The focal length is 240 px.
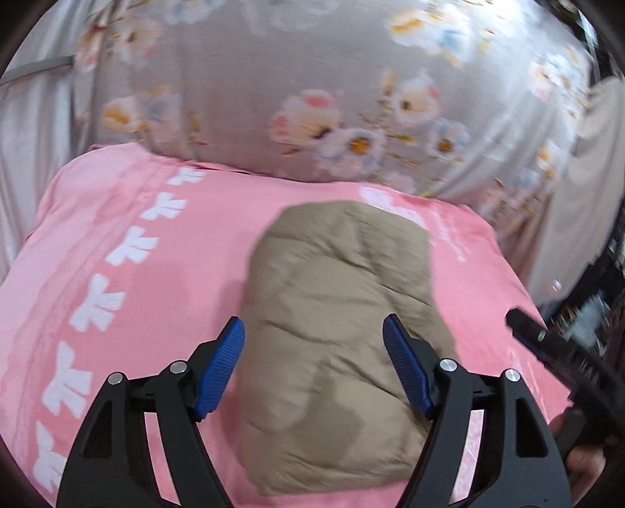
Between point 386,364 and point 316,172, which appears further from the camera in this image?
point 316,172

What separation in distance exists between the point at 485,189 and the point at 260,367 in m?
0.973

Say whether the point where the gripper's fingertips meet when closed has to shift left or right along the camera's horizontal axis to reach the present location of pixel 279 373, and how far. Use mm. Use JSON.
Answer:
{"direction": "left", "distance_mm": 26}

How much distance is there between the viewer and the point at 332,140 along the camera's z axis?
0.611m

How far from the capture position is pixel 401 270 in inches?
9.21

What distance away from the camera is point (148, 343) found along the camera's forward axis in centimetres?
26.1

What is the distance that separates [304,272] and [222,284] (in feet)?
0.674

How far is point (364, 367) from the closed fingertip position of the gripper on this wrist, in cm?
9.6

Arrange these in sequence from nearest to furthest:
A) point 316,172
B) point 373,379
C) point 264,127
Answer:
point 373,379
point 264,127
point 316,172

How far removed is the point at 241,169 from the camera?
69.1 centimetres

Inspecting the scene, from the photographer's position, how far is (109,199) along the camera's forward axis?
418mm

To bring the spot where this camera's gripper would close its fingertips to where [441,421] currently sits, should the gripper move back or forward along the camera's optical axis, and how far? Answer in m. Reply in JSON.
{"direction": "back", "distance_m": 0.085}

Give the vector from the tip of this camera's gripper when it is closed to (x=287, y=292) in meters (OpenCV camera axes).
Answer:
(-0.024, 0.002, 0.096)

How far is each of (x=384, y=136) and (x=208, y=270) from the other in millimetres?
596

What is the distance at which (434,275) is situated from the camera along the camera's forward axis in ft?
1.707

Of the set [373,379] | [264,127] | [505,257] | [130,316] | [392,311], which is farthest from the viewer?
[505,257]

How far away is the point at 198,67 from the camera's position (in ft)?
1.349

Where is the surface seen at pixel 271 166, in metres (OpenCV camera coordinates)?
(-0.122, -0.260, 0.676)

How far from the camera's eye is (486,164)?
66.0 cm

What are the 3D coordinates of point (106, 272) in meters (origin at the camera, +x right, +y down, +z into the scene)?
(-0.372, 0.035, 0.315)

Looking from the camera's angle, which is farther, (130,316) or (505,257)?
(505,257)

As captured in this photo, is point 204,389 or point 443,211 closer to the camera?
point 204,389

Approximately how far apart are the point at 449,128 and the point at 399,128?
0.589ft

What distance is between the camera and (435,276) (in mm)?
519

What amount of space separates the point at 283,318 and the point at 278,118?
52.5 cm

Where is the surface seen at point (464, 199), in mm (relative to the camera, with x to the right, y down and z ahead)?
(588, -209, 782)

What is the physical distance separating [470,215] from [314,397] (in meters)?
0.906
